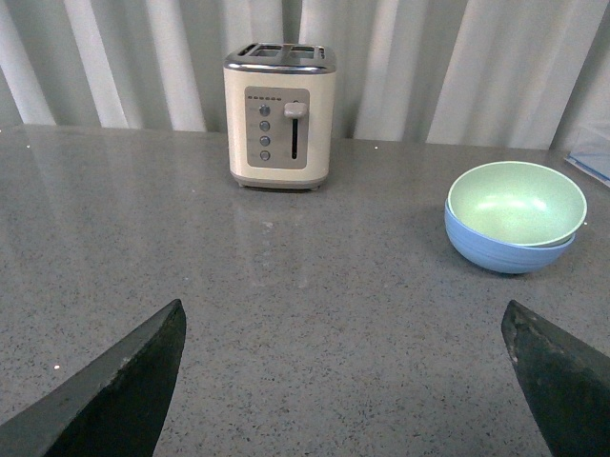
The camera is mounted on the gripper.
> From where the camera stands, is pixel <376, 313> or pixel <252, 190> closer?
Pixel <376, 313>.
> Can you estimate how far pixel <431, 208> is from pixel <376, 313>? Report lengths in centimeters.
24.4 cm.
> Say the depth of pixel <319, 276>. Report lengths in centimeters.
40.3 cm.
